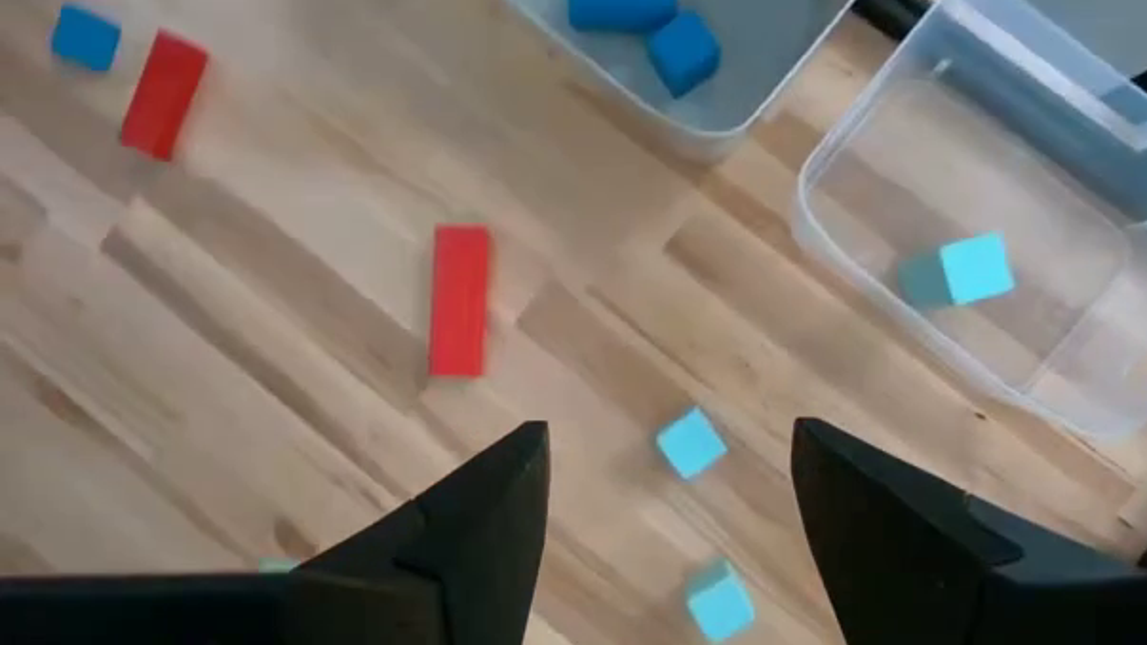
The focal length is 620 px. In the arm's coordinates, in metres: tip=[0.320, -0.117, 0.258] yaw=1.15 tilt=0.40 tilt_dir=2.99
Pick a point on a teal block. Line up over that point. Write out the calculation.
Teal block: pixel (974, 271)
Where the gripper would land: (689, 383)
Error right in the image: about 0.145 m
Error up in the image: about 0.060 m
Image right, in the arm's axes = (cos(yaw), sin(yaw)) = (cos(1.15), sin(1.15)) = (0.408, 0.913)
Image up, in the arm's axes = (-sin(yaw), cos(yaw)) = (-0.913, 0.408)
Move = error right * image right + error up * image up = 0.145 * (0.408, 0.913) + 0.060 * (-0.913, 0.408) = (0.004, 0.157) m
New position = tip + move = (0.320, -0.117) + (0.004, 0.157) = (0.324, 0.040) m
Distance to move = sqrt(0.004^2 + 0.157^2) = 0.157 m
Lined up before the move (within 0.02 m)? 0.157 >= 0.02, so no
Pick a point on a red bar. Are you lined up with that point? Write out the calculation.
Red bar: pixel (459, 297)
Where the gripper would land: (689, 383)
Error right in the image: about -0.138 m
Error up in the image: about 0.051 m
Image right, in the arm's axes = (cos(yaw), sin(yaw)) = (cos(1.15), sin(1.15)) = (0.408, 0.913)
Image up, in the arm's axes = (-sin(yaw), cos(yaw)) = (-0.913, 0.408)
Move = error right * image right + error up * image up = -0.138 * (0.408, 0.913) + 0.051 * (-0.913, 0.408) = (-0.103, -0.105) m
New position = tip + move = (0.320, -0.117) + (-0.103, -0.105) = (0.217, -0.222) m
Distance to move = sqrt((-0.103)^2 + (-0.105)^2) = 0.147 m
Lined up (within 0.02 m)? 0.147 >= 0.02, so no
